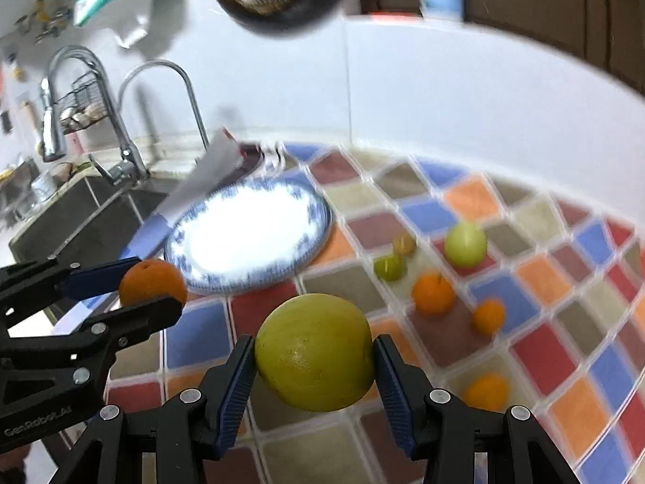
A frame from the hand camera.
Input: Does the large yellow-green fruit seen at (315, 358) stretch wider than 2.5 cm? True or false?
Output: true
Input: The sink seen at (77, 218) or the large yellow-green fruit seen at (315, 358), farther from camera?
Output: the sink
